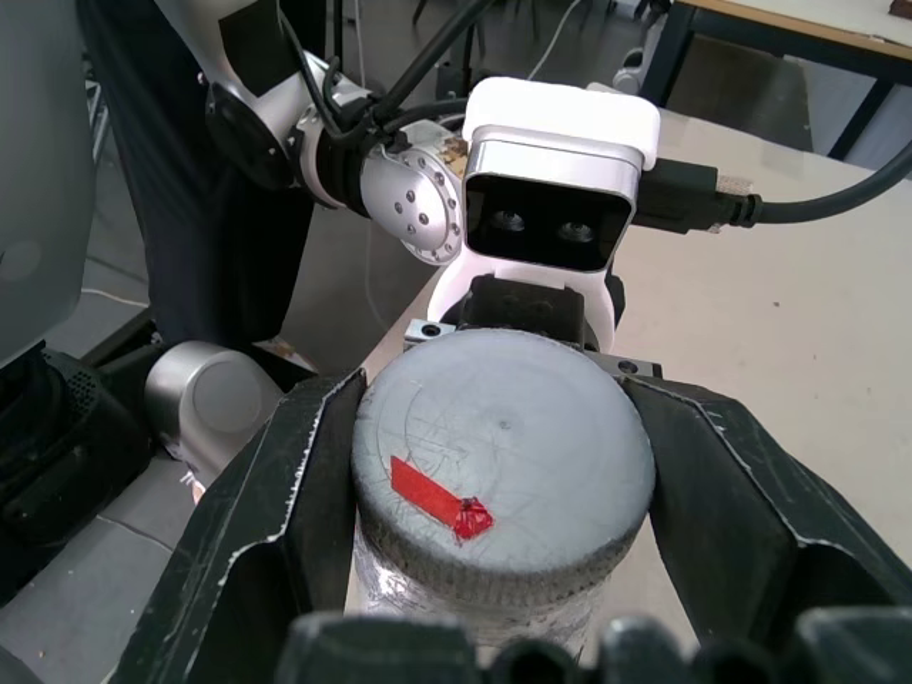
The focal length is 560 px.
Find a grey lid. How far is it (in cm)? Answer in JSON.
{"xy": [502, 413], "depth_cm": 8.9}
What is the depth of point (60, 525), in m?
0.292
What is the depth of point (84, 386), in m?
0.308
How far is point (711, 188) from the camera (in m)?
0.154
